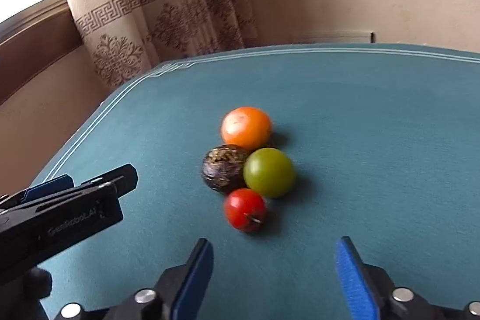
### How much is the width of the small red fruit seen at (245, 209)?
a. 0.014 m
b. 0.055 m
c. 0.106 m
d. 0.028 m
d. 0.028 m

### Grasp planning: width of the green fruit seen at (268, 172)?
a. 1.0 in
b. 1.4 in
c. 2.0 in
b. 1.4 in

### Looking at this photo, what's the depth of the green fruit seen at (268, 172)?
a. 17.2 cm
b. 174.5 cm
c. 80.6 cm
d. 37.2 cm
a. 17.2 cm

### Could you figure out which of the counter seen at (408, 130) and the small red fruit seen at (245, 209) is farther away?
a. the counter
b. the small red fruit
a. the counter

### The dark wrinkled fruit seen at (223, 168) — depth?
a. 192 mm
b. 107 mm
a. 192 mm

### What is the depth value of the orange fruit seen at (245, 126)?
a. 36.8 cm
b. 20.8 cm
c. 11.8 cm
b. 20.8 cm

